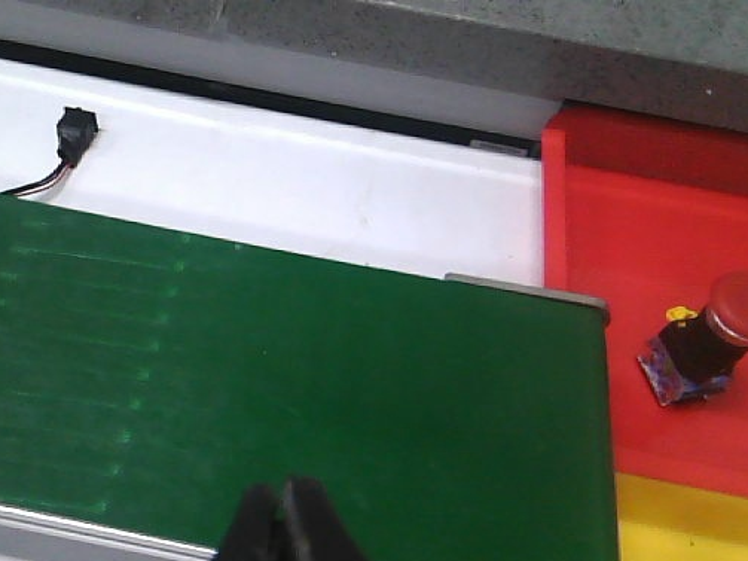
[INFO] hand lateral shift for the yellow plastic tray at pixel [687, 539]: 19.6 cm right
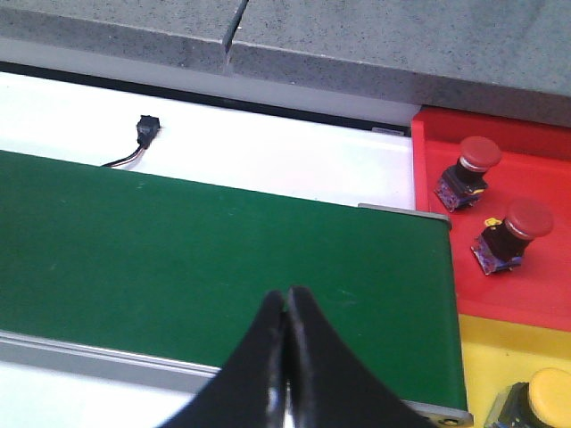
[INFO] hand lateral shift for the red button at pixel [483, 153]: 17.9 cm right
